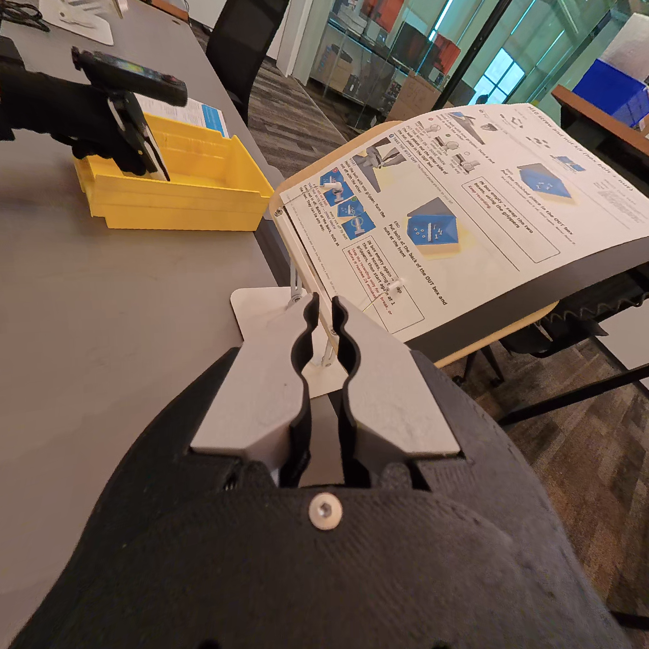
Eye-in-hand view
Query: I'm trying to figure out how much farther back the yellow bin at (183, 204) is than the printed instruction sheet at (457, 209). Any idea?
Result: 0.156 metres
Query: Please report the distance between the lens and the black chair at (241, 43).
Result: 1.287 metres
Query: Which has more distance from the camera: the surface at (29, 490) or the surface at (158, 438)?
Result: the surface at (29, 490)
Query: Need depth of the surface at (106, 129) from the camera.
Result: 0.393 metres
Query: How much more remote from the camera is the surface at (527, 368) than the surface at (33, 505)?
Result: 1.987 metres
Query: Which of these is closer to the viewer: the surface at (255, 156) or the surface at (275, 381)?
Result: the surface at (275, 381)
Query: How far are the printed instruction sheet at (457, 209) and the yellow bin at (183, 204) from each other?
Result: 0.432 metres
